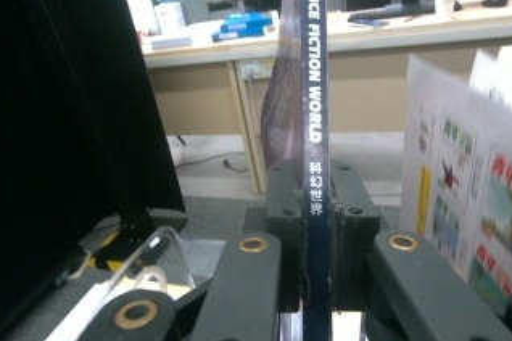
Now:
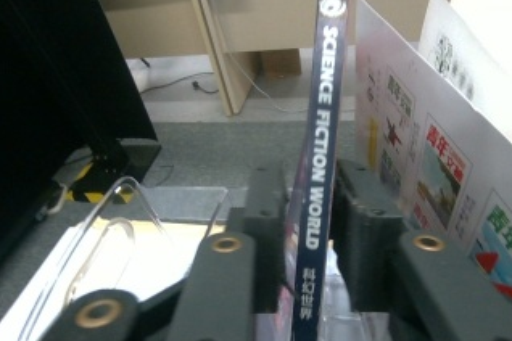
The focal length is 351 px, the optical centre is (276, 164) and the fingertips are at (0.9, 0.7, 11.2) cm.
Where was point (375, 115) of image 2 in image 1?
[428, 162]
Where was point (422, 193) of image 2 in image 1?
[488, 230]
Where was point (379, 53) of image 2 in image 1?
[432, 101]
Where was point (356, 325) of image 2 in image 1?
out of view
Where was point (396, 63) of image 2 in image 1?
[453, 104]
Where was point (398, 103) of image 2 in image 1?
[456, 142]
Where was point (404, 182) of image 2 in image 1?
[464, 224]
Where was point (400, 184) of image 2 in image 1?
[458, 227]
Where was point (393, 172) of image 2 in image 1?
[450, 217]
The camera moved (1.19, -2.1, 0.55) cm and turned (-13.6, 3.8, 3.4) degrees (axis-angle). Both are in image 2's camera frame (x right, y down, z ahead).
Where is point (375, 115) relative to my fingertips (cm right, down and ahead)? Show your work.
In image 1: (428, 162)
Lens distortion: small
Without the rotation = (428, 162) rotated by (13.6, -3.8, -3.4) degrees = (403, 70)
Disparity in y = 70 - 115 = -45 px
Pixels from centre = 70 - 164 = -94 px
Depth = (focal length * move down - pixels from centre * move ahead) / disparity = (351 * (-2.1) - (-94) * 0.55) / (-45) = (-737.1 - (-51.7)) / (-45) = -685.4 / (-45) = 15.2 cm
Right of the camera = (x - centre x) * depth / focal length = (375 - 276) * 15.2 / 351 = 4.3 cm
Down from the camera = (y - centre y) * depth / focal length = (115 - 164) * 15.2 / 351 = -2.1 cm
Offset = (right, down, depth) - fingertips = (4.3, -2.1, 15.2) - (0.9, 0.7, 11.2) = (3.4, -2.8, 4.0) cm
Is that point where the fingertips would close? no
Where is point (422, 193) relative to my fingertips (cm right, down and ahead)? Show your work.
In image 1: (488, 230)
Lens distortion: small
Without the rotation = (488, 230) rotated by (13.6, -3.8, -3.4) degrees = (456, 134)
Disparity in y = 134 - 193 = -59 px
Pixels from centre = 134 - 164 = -30 px
Depth = (focal length * move down - pixels from centre * move ahead) / disparity = (351 * (-2.1) - (-30) * 0.55) / (-59) = (-737.1 - (-16.5)) / (-59) = -720.6 / (-59) = 12.2 cm
Right of the camera = (x - centre x) * depth / focal length = (422 - 276) * 12.2 / 351 = 5.1 cm
Down from the camera = (y - centre y) * depth / focal length = (193 - 164) * 12.2 / 351 = 1.0 cm
Offset = (right, down, depth) - fingertips = (5.1, 1.0, 12.2) - (0.9, 0.7, 11.2) = (4.2, 0.3, 1.0) cm
Is that point where the fingertips would close? maybe
